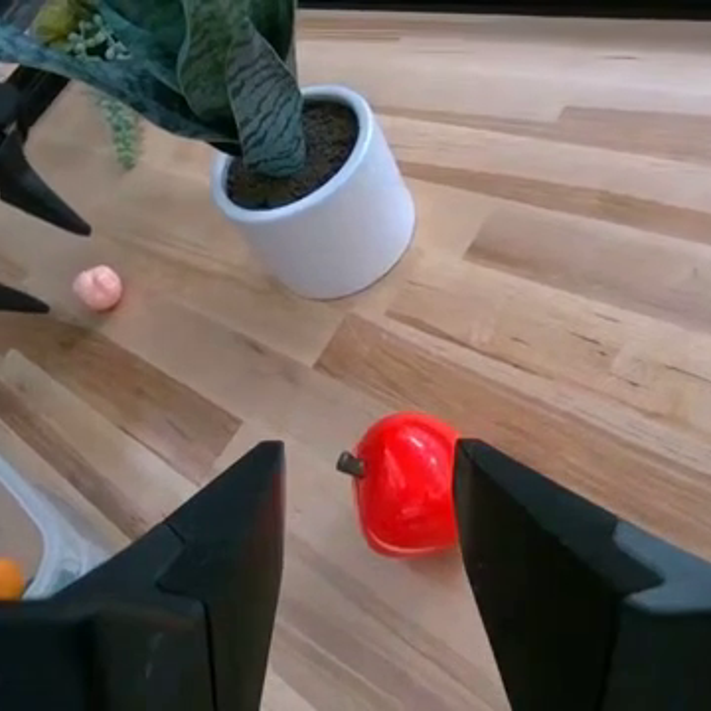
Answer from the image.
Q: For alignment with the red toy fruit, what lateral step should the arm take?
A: Right: 0.8 in
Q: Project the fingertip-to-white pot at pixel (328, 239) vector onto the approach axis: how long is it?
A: 9.3 in
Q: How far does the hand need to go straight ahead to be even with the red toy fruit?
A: 4.8 in
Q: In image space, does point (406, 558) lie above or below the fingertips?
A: Below
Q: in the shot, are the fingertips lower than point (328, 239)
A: Yes
